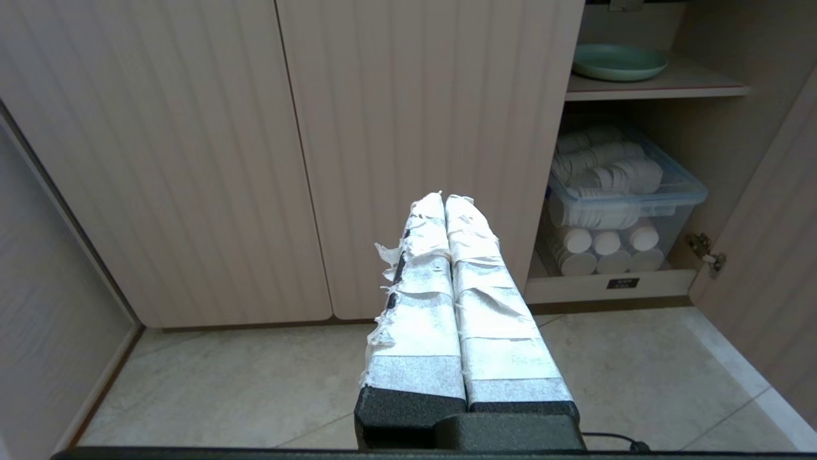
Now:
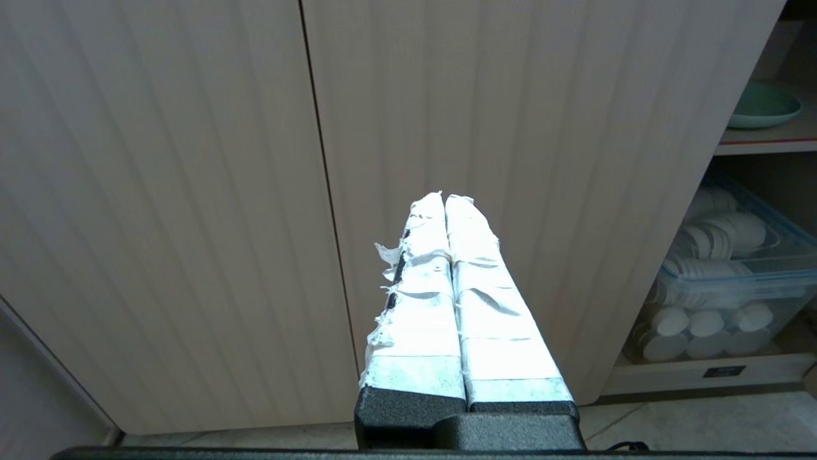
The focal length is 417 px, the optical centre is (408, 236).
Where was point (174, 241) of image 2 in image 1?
[186, 150]
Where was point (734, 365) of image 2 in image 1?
[630, 277]
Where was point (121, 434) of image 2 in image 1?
[141, 329]
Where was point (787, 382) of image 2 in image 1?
[678, 295]
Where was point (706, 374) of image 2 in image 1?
[608, 286]
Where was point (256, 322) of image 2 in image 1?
[246, 221]
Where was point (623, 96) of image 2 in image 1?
[491, 42]
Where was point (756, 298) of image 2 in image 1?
[638, 216]
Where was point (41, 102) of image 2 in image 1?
[101, 43]
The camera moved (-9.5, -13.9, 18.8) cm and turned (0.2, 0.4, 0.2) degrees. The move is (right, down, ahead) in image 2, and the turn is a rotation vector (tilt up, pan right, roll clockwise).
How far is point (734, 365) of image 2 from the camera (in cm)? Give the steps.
In image 1: (630, 277)
Lens distortion: small
With the camera's turn undone = (630, 277) rotated by (-0.2, -0.4, -0.2) degrees = (626, 278)
Disparity in x = 626 - 734 = -108 px
Pixels from centre = 626 - 408 = 218 px
Depth = (focal length * move right - pixels from centre * move ahead) / disparity = (417 * (-9.5) - 218 * 18.8) / (-108) = (-3961.5 - 4098.4) / (-108) = -8059.9 / (-108) = 74.6 cm
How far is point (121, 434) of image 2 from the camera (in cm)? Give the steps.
In image 1: (141, 329)
Lens distortion: small
With the camera's turn undone = (141, 329) rotated by (-0.2, -0.4, -0.2) degrees = (137, 332)
Disparity in y = 332 - 434 = -102 px
Pixels from centre = 332 - 236 = 96 px
Depth = (focal length * move down - pixels from centre * move ahead) / disparity = (417 * (-13.9) - 96 * 18.8) / (-102) = (-5796.3 - 1804.8) / (-102) = -7601.1 / (-102) = 74.5 cm
